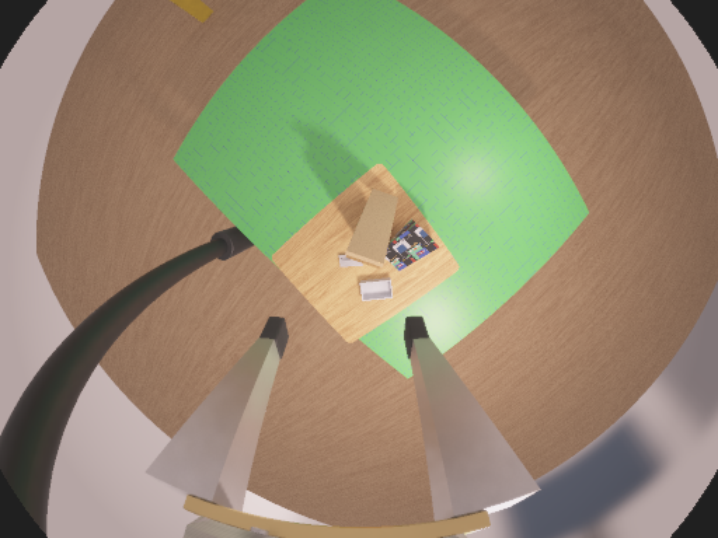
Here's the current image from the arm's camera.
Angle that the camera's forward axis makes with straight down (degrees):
19
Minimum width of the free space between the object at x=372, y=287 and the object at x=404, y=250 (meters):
0.028
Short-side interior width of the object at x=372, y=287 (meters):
0.048
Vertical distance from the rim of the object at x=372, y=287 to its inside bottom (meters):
0.018
